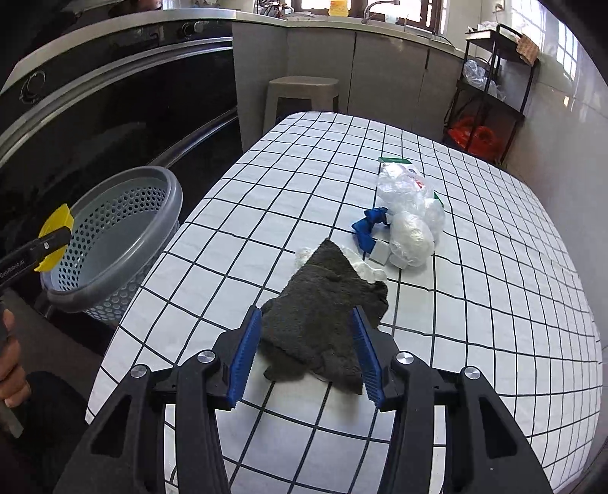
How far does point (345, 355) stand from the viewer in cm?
14.5

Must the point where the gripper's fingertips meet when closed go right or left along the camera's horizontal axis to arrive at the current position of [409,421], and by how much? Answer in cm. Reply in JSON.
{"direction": "right", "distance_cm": 2.7}

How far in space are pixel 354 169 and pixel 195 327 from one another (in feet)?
0.980

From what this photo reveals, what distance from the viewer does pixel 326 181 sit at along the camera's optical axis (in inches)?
12.05

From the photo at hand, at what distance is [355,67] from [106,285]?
1.255 m

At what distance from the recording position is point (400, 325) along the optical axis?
0.180m

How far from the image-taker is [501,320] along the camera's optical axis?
0.585 ft

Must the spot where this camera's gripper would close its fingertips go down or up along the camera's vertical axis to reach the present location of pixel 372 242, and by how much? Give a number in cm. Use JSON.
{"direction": "up", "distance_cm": 5.3}

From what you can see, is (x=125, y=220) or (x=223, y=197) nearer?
(x=223, y=197)

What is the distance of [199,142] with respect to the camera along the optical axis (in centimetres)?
61.4

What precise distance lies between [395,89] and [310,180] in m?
1.016

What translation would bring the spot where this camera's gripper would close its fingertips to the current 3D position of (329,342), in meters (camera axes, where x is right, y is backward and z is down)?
(0.015, -0.018, 0.018)

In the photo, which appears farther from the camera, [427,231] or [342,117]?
[342,117]

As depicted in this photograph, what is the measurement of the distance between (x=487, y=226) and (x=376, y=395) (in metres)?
0.336

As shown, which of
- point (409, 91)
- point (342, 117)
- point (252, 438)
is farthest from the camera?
point (409, 91)

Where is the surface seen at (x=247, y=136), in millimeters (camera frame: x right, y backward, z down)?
(-244, -880, -524)

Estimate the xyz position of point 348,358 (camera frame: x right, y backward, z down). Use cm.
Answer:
(2.9, -14.5, 6.6)

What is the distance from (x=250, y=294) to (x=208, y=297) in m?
0.039

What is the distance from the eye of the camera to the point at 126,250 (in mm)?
191

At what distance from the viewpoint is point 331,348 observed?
14.7 centimetres

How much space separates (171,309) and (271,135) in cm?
36.4

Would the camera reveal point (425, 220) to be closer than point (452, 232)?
Yes

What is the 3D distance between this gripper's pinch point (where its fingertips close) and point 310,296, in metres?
0.025

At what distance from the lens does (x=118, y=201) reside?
0.324m

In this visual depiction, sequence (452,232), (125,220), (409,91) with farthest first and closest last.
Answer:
(409,91), (125,220), (452,232)

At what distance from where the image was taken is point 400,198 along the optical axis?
21.2cm

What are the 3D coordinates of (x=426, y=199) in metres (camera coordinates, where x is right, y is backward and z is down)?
(0.125, -0.212, -0.062)
